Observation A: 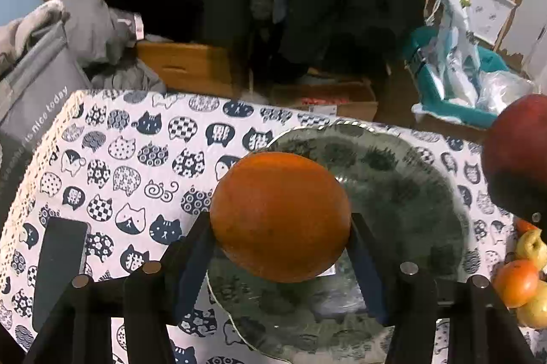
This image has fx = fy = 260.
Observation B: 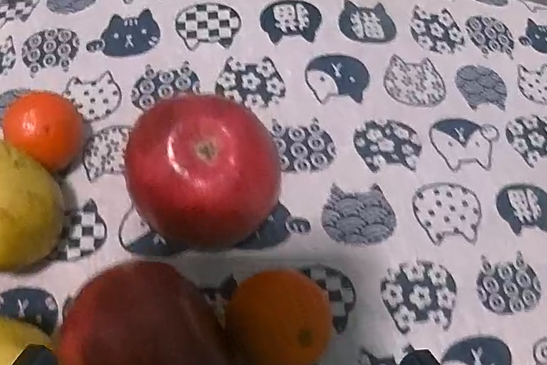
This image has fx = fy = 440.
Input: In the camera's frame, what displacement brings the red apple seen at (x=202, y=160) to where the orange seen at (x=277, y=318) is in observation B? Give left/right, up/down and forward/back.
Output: 0.030 m to the right, 0.063 m down and 0.006 m back
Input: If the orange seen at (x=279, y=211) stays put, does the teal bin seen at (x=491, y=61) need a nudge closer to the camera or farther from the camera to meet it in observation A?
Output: Closer
